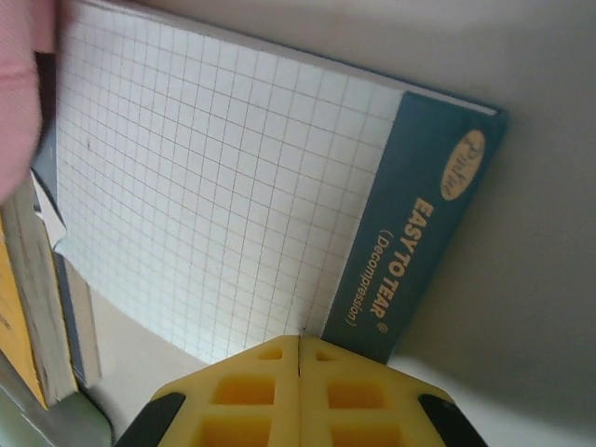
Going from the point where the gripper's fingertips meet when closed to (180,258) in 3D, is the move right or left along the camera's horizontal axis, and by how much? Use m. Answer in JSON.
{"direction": "left", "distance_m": 0.038}

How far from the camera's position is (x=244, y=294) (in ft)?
0.347

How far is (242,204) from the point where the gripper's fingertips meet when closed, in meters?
0.042

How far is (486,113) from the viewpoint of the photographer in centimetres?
6.0

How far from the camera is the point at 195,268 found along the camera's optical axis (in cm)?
11.4

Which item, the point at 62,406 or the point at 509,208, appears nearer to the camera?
the point at 509,208

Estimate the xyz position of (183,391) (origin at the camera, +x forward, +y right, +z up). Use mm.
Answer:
(64, -20, -30)

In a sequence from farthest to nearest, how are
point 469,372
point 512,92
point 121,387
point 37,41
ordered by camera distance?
point 121,387 > point 37,41 > point 469,372 > point 512,92

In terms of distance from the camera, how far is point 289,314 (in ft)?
0.324

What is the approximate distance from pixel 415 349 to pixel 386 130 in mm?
54

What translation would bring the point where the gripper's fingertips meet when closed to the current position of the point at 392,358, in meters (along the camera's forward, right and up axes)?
(0.000, 0.024, -0.001)

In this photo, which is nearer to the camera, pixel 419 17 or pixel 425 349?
pixel 419 17

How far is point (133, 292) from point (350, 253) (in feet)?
0.314

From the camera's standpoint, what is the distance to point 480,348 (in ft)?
0.262

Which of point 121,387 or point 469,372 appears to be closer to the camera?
point 469,372

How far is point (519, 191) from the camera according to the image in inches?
2.59

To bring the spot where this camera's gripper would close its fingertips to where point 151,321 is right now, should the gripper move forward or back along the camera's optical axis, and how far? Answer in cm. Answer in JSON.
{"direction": "forward", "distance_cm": 4.5}

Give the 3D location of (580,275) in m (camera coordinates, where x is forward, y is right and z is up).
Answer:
(0.065, 0.051, -0.009)

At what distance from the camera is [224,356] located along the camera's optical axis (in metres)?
0.120

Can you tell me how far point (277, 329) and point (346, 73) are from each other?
68 mm

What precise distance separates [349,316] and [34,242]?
0.161 meters

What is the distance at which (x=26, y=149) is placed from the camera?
0.125 metres

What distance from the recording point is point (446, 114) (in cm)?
6.3

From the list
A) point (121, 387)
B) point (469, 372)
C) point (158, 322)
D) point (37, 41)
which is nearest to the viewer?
point (469, 372)

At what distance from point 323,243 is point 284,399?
0.036 m

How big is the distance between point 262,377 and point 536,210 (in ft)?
0.196

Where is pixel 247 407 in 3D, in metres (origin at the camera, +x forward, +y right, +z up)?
(0.060, -0.008, -0.030)
